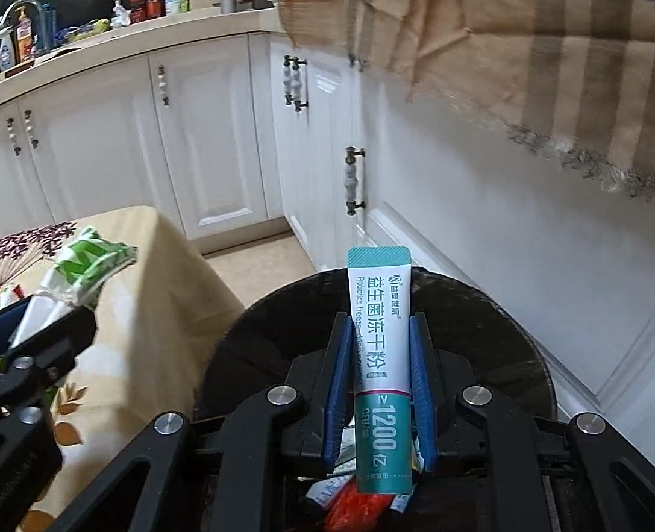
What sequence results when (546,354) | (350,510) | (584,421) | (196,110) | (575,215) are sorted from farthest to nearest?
(196,110) > (546,354) > (350,510) > (575,215) > (584,421)

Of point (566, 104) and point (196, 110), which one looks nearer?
point (566, 104)

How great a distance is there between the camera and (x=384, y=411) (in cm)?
10.4

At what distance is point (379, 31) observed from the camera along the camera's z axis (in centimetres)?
29.9

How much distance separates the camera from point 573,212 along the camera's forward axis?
23.3 cm

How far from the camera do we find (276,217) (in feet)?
4.236

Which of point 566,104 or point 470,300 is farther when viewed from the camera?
point 470,300

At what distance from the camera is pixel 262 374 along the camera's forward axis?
320 millimetres

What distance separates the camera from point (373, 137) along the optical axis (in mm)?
503

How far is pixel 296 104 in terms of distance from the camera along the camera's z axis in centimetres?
71.9

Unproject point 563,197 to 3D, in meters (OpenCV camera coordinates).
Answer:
(0.178, -0.050, 0.238)

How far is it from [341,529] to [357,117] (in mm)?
524

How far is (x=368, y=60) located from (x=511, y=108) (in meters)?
0.191

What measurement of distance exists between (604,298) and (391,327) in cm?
21.7

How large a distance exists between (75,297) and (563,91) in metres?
0.263

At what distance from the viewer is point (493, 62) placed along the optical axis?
0.651 ft

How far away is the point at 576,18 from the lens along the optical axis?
0.130 meters

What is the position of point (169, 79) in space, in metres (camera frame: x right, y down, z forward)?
(-0.459, -0.498, 0.871)

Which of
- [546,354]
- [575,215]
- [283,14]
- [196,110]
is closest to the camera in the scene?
[575,215]

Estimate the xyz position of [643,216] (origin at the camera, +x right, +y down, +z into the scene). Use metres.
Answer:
(0.203, -0.028, 0.175)

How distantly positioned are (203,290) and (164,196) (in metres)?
0.830

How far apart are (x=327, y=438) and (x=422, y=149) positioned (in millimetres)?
383

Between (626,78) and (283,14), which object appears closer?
(626,78)
